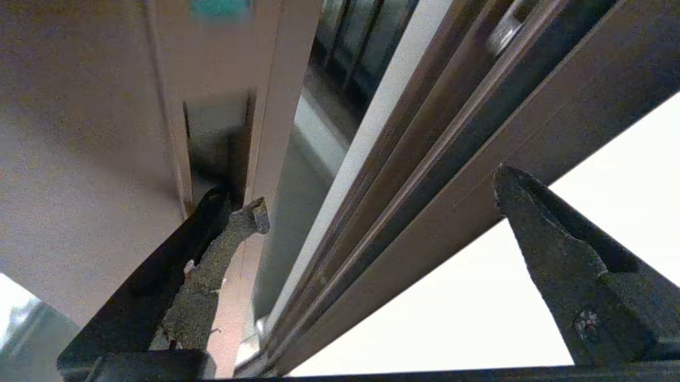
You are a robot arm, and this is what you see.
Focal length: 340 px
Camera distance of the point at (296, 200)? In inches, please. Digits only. 55.1
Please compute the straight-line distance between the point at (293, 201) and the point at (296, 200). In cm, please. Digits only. 1.5
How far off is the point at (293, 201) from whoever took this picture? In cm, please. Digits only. 139.2
